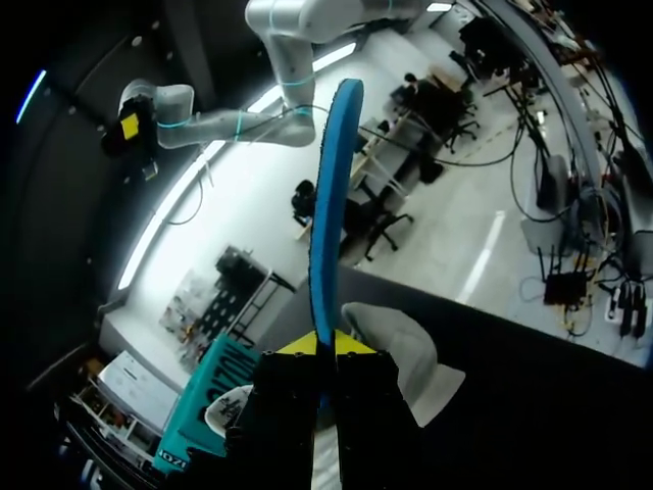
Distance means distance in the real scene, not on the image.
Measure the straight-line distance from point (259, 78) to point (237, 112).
3.16 m
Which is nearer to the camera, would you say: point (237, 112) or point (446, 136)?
point (237, 112)
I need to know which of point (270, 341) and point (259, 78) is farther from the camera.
point (259, 78)
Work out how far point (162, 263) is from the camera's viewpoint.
2.63 m
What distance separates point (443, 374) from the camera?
0.16 m
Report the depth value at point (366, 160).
2.80 m
